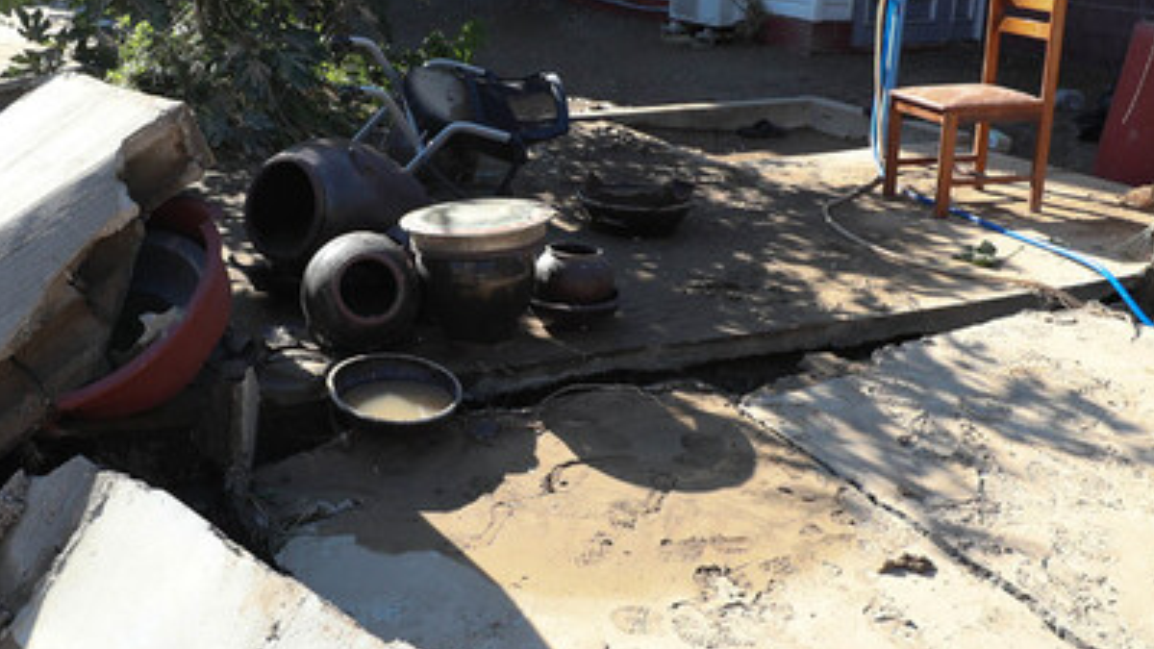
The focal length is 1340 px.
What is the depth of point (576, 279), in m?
4.832
